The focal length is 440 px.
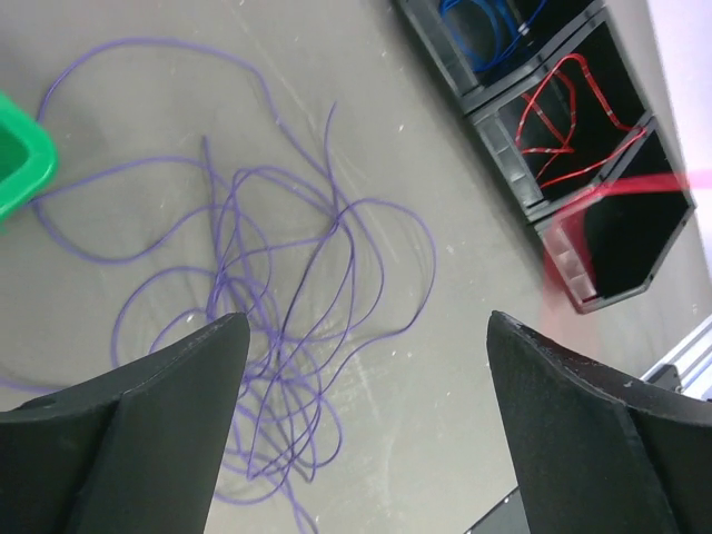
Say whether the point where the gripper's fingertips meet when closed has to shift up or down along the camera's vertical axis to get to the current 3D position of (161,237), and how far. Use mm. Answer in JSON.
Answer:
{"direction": "up", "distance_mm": 39}

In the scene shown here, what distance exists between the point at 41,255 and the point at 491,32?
444mm

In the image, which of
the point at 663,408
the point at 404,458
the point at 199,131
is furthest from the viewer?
the point at 404,458

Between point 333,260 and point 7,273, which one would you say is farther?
point 333,260

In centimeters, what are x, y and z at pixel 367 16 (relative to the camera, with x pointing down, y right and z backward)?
(-22.0, 0.5, -37.7)

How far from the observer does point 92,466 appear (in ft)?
0.22

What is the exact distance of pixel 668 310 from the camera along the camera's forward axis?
0.59m

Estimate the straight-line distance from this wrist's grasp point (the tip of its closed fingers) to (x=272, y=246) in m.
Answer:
0.20

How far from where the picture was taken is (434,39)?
365 mm

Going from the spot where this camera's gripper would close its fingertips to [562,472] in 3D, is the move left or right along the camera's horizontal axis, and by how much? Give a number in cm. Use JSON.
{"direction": "right", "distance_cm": 4.1}

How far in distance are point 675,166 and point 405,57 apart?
31.8 centimetres

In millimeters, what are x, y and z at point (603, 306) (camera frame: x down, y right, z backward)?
(40, 249, -444)

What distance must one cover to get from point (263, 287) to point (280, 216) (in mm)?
56

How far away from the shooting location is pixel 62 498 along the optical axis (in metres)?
0.06

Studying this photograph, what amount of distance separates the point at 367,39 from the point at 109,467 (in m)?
0.39

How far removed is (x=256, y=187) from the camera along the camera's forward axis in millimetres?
324

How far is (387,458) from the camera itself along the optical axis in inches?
14.53

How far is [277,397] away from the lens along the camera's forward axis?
32.5 cm

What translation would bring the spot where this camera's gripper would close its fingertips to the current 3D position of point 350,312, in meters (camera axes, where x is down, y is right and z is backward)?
(0.017, -0.010, -0.209)

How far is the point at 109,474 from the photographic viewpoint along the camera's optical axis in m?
0.07

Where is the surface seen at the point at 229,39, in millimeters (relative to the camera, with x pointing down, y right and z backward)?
(-169, -98, -318)

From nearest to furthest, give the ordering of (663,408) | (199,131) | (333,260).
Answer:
(663,408) → (199,131) → (333,260)

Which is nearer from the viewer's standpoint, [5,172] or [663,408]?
[663,408]

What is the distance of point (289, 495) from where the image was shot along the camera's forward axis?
0.33 metres

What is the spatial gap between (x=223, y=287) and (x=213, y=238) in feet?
0.12

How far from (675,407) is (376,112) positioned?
34.8 centimetres

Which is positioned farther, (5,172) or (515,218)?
(515,218)
